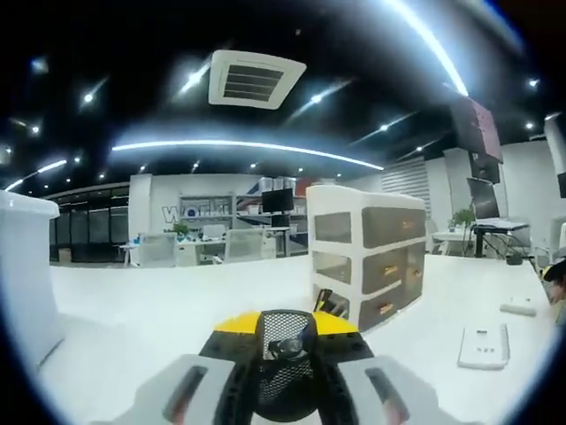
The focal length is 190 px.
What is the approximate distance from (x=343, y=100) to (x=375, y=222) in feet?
9.67

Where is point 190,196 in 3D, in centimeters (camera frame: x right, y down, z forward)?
(-260.4, -78.9, 456.4)

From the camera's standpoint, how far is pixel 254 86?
1653mm

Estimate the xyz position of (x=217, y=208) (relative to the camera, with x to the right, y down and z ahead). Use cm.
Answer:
(-189.6, -45.5, 486.0)

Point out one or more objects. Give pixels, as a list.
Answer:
- black mesh pen cup (283, 359)
- white box (22, 266)

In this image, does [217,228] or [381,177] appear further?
[381,177]

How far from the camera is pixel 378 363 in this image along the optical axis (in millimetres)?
49

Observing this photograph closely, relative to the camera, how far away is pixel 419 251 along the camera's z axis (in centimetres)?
31.8

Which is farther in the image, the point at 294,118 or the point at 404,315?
the point at 294,118

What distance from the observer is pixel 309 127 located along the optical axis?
125.24 inches

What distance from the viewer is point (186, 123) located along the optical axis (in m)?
2.56

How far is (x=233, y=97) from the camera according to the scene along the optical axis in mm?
1819

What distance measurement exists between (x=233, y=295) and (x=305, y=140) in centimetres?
383.7

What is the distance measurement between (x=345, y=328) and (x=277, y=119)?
340.8 centimetres

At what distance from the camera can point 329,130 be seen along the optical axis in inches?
129.96

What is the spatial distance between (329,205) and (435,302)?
329 millimetres

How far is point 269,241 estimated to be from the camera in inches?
107.65

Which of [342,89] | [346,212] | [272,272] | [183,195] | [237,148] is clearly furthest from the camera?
[183,195]
